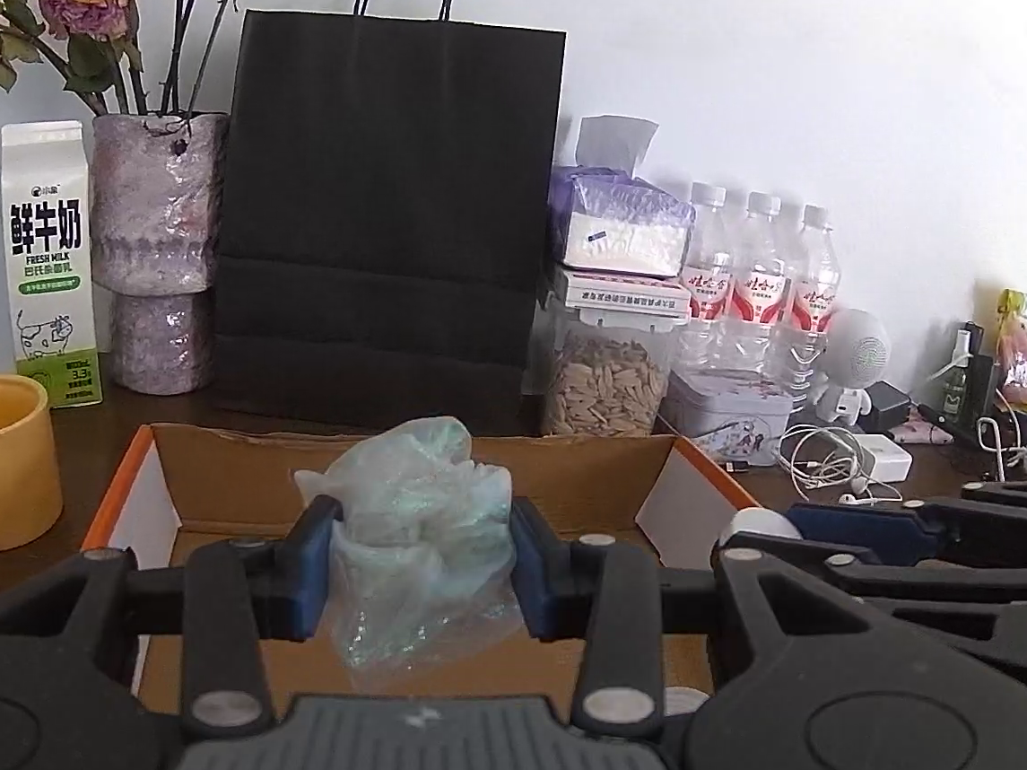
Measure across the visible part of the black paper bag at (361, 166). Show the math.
Real size ≈ 24.7 cm
Endpoints: (226, 152), (548, 186)
Size in the image = √((548 − 226)² + (186 − 152)²) = 324 px
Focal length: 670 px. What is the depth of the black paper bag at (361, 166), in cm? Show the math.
Depth = focal length × real size ÷ size in the image = 670 × 24.7 ÷ 324 = 51.1 cm
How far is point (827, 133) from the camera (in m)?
0.563
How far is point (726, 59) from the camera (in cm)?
54.8
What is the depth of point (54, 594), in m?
0.083
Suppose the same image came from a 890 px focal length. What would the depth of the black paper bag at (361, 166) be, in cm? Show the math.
Depth = focal length × real size ÷ size in the image = 890 × 24.7 ÷ 324 = 67.8 cm
